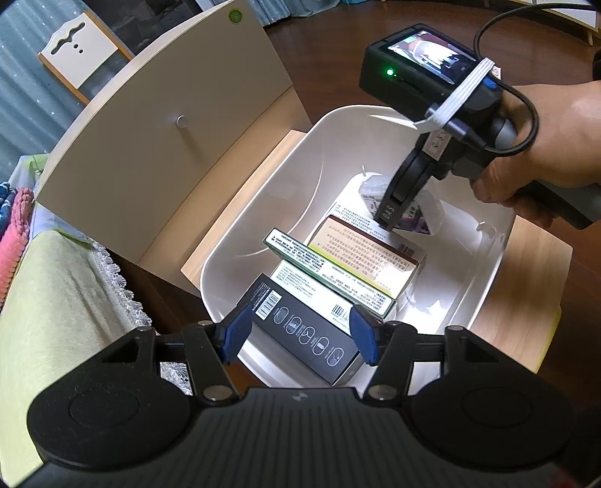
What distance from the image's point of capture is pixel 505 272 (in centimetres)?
26.1

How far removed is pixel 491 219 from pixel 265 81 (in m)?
0.375

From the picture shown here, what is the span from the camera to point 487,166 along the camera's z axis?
148 mm

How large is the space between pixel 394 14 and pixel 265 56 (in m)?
1.402

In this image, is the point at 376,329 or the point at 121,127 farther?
the point at 121,127

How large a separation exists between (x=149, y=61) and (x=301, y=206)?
0.884ft

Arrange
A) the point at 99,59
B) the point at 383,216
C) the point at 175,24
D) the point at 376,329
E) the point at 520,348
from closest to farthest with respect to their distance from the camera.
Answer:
the point at 376,329 < the point at 383,216 < the point at 520,348 < the point at 99,59 < the point at 175,24

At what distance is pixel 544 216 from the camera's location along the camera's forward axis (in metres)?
0.132

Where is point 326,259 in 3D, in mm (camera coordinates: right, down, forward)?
(21, 10, 241)

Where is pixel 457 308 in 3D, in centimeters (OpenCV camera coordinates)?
(16.4, 6.4, 26.4)

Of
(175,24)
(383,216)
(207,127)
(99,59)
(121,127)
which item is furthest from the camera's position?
(175,24)

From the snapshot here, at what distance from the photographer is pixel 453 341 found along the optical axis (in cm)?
8.2

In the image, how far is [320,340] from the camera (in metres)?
0.219

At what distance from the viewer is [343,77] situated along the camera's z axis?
0.941 m

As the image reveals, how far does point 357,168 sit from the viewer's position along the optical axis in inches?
14.14

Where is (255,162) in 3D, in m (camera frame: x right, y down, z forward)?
(-0.078, -0.141, 0.450)

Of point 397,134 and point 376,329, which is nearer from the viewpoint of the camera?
point 376,329

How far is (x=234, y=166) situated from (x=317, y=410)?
417 mm

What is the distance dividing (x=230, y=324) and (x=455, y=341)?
0.084 meters

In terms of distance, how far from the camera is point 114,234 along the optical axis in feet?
1.041

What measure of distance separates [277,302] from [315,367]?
0.068 m

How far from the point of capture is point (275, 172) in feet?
0.932

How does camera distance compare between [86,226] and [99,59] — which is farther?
[99,59]
